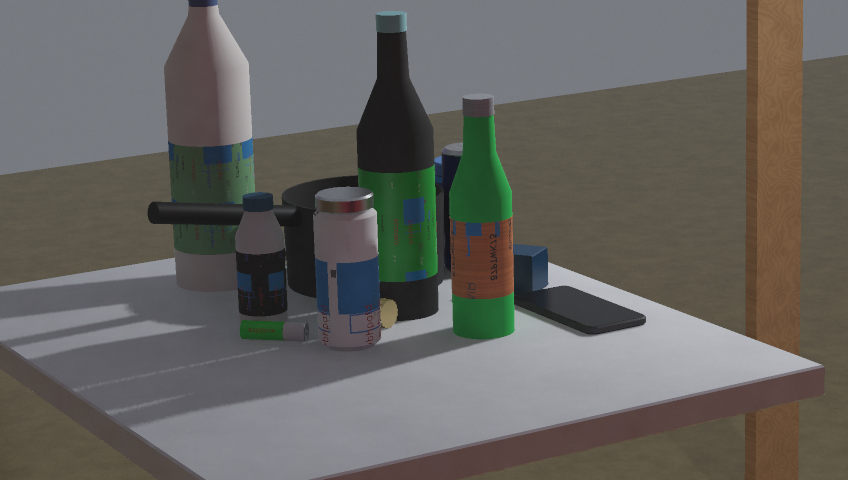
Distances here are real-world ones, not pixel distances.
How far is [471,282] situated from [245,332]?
0.737 ft

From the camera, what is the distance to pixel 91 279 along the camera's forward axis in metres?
2.467

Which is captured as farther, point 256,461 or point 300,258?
point 300,258

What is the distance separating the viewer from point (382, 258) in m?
2.265

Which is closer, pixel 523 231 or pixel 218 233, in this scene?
pixel 218 233

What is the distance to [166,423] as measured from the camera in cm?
199.1

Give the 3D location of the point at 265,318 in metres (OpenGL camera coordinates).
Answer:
(-0.155, -0.077, -2.254)

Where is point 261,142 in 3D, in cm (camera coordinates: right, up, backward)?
(-51.5, 30.9, -729.6)

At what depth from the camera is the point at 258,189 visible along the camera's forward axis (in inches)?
261.67

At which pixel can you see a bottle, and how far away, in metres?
(400, 176), 2.241 metres

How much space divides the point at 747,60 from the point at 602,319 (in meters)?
1.673

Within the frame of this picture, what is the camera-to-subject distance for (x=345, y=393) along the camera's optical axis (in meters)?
2.057

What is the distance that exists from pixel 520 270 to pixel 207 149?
0.345 meters

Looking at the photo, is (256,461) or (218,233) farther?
(218,233)

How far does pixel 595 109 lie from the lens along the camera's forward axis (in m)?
7.657

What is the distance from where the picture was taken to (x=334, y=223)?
2146 millimetres

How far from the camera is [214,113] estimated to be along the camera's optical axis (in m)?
2.358

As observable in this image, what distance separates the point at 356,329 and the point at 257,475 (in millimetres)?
339
